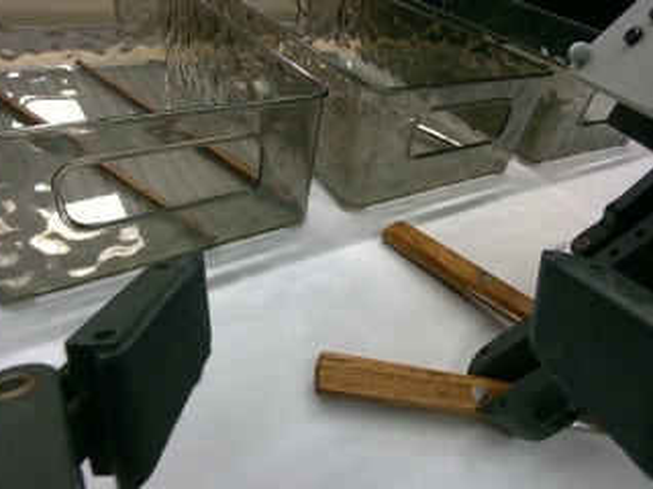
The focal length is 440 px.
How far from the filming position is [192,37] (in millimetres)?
330

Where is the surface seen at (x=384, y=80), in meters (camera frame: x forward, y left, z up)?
(0.431, -0.057, 0.160)

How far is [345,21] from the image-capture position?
47.4 centimetres

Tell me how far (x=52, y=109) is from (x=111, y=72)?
80 millimetres

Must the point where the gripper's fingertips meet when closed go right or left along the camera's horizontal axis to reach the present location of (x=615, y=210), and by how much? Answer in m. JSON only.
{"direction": "right", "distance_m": 0.093}

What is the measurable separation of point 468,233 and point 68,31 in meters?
0.342

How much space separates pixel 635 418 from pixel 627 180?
35.9 cm

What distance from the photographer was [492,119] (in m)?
0.308

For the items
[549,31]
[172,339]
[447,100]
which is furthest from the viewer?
[549,31]

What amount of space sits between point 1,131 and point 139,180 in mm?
115

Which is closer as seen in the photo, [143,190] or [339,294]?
[339,294]

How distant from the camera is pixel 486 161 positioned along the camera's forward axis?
308mm

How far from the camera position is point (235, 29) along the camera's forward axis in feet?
0.881

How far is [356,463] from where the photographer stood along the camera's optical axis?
0.500ft

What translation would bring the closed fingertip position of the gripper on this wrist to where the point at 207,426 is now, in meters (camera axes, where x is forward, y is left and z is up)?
(0.042, 0.054, -0.056)

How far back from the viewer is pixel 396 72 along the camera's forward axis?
42.2 centimetres

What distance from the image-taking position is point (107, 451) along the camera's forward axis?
0.066 meters

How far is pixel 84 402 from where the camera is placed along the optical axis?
0.062 meters

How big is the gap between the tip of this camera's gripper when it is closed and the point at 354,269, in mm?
115

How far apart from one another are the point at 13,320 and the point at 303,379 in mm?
117

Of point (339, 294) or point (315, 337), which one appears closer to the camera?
point (315, 337)

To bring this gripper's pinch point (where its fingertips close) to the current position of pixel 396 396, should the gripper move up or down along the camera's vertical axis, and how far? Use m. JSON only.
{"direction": "down", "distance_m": 0.048}

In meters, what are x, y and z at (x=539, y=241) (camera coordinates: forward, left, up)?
(0.271, -0.133, 0.002)

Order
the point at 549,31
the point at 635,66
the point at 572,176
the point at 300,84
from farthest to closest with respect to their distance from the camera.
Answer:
the point at 549,31 → the point at 572,176 → the point at 300,84 → the point at 635,66

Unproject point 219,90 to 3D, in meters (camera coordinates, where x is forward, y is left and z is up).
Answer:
(0.313, 0.075, 0.108)

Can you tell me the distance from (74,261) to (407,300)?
0.148m

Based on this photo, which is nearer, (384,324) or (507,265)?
(384,324)
